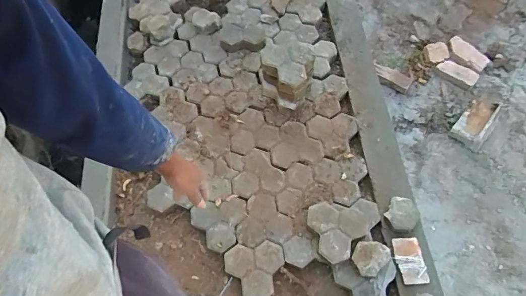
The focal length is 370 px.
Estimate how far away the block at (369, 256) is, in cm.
117.9
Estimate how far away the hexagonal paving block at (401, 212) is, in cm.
124.0
